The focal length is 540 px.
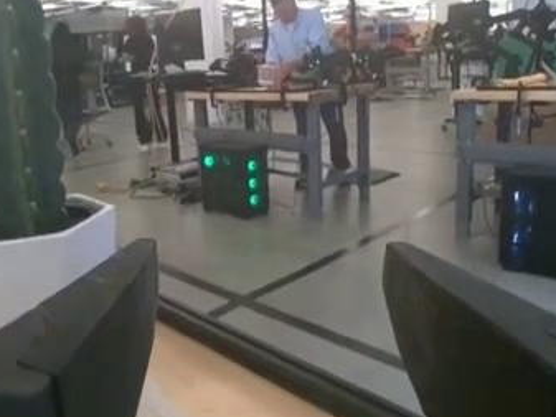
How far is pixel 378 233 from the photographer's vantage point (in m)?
3.367

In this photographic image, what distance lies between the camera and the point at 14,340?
0.063 metres

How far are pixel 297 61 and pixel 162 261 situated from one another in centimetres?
163.7

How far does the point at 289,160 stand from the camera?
13.031ft

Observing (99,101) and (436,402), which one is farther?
(99,101)

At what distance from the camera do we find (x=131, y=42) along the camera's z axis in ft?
15.200

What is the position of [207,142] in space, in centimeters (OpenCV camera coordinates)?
(-52.0, -48.1, 385.7)

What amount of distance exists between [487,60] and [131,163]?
120.66 inches

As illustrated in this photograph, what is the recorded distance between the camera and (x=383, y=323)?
89.54 inches

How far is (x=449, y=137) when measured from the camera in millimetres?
5542

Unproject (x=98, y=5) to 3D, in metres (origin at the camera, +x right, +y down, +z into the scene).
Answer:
(-1.690, -1.908, 4.820)

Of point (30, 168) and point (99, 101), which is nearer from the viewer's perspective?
point (30, 168)

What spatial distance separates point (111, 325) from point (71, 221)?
0.415 m

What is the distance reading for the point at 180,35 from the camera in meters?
4.068

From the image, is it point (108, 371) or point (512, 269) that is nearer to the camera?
point (108, 371)

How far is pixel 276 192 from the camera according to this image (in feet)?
13.262

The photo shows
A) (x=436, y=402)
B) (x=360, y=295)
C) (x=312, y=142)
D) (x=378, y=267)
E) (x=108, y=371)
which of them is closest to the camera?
(x=108, y=371)

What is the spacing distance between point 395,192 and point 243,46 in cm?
162.2

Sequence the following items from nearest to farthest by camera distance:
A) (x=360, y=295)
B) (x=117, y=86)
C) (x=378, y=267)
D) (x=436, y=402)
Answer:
(x=436, y=402)
(x=360, y=295)
(x=378, y=267)
(x=117, y=86)

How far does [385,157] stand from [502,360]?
16.881ft

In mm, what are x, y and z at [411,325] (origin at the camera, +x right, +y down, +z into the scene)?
(25, 22, 106)

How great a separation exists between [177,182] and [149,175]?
15.22 inches

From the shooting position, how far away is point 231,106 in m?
4.105
